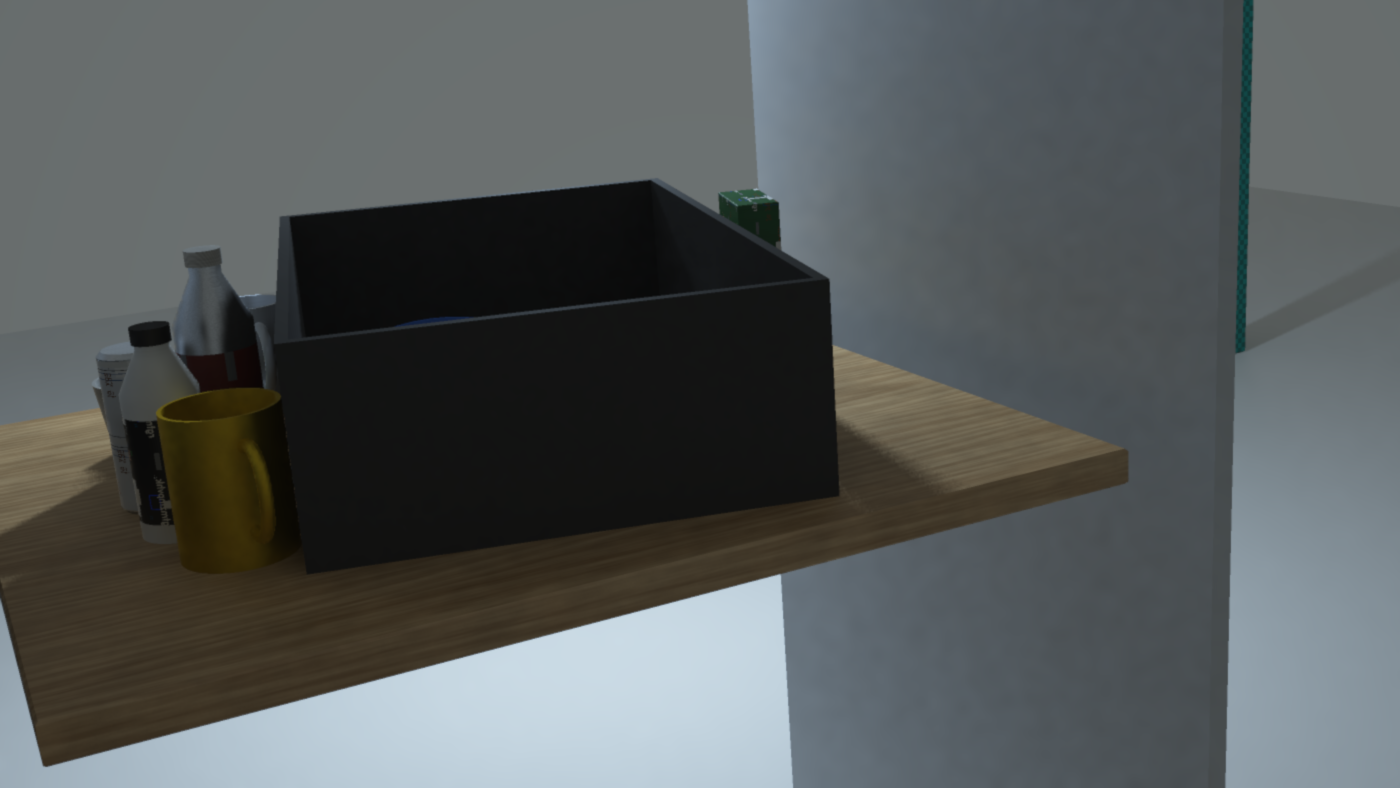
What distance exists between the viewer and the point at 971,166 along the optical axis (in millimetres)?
1566

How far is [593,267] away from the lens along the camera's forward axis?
1.761m

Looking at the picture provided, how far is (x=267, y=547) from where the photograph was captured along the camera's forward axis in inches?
46.50

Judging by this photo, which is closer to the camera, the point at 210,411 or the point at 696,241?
the point at 210,411

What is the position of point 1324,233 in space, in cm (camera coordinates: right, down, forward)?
(215.0, -55.3, 559.8)

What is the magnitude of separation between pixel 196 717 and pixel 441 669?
1695 millimetres

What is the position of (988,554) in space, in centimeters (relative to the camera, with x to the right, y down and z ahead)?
(29.5, 16.4, 166.1)

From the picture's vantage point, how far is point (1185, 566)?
1396 millimetres

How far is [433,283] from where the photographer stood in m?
1.724

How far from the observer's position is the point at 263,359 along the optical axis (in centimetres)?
159.0

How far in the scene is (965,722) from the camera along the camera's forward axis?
175.9 cm

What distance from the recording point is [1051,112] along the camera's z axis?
144.5 cm

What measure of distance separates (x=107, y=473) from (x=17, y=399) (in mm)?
3466

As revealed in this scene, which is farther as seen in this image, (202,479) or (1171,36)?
(1171,36)

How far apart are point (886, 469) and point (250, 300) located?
0.709m

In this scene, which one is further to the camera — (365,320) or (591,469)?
(365,320)

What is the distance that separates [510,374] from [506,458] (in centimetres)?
6.2
